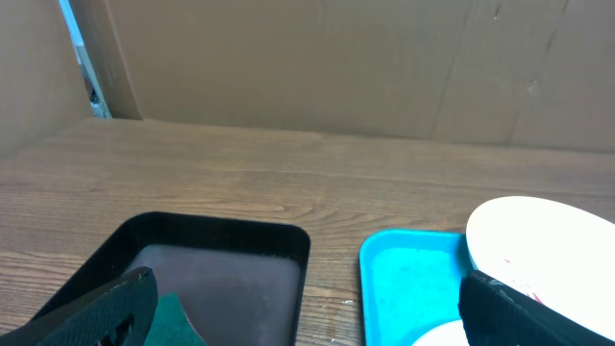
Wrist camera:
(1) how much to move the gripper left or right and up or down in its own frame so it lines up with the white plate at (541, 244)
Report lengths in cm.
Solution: The sideways and vertical offset from the gripper's axis to the white plate at (541, 244) is 25.0 centimeters right and 14.2 centimeters down.
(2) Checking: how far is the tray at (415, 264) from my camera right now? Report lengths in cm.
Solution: Somewhere near 32.0 centimeters.
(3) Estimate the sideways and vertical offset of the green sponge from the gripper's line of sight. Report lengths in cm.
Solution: Move 9.4 centimeters left and 12.9 centimeters down to align with the green sponge.
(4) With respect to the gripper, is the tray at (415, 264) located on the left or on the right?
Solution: Pretty sure it's right.
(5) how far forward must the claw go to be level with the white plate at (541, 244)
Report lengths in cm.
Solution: That'd be 19.4 centimeters.
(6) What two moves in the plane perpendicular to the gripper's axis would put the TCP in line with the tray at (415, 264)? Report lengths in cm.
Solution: The in-plane displacement from the gripper axis to the tray at (415, 264) amounts to 11.0 centimeters right and 15.3 centimeters down.
